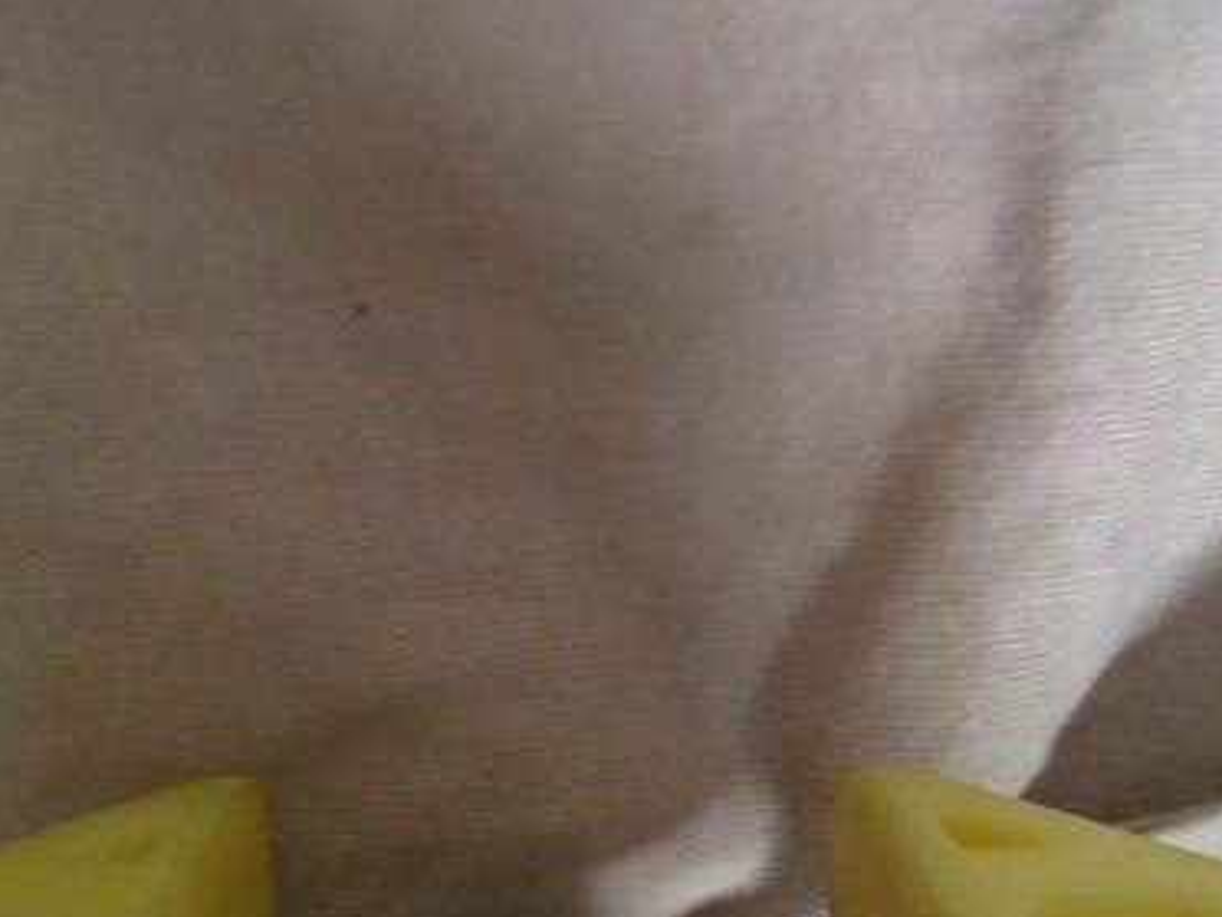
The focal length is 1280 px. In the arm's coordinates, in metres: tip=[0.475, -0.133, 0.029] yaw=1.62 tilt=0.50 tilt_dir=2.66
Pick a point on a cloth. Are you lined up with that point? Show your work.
Cloth: at (530, 215)
Going straight down, the gripper lands at: (520, 785)
Error right in the picture ≈ 0.001 m
Error up in the picture ≈ 0.046 m
Picture right, in the arm's axes = (cos(yaw), sin(yaw)) = (cos(1.62), sin(1.62)) = (-0.049, 0.999)
Picture up, in the arm's axes = (-sin(yaw), cos(yaw)) = (-0.999, -0.049)
Move = error right × picture right + error up × picture up = 0.001 × (-0.049, 0.999) + 0.046 × (-0.999, -0.049) = (-0.046, -0.001) m
Goal = tip + move = (0.475, -0.133) + (-0.046, -0.001) = (0.429, -0.134) m
Length of the move = √((-0.046)² + (-0.001)²) = 0.046 m
Lined up (within 0.02 m)? 0.046 ≥ 0.02, so no
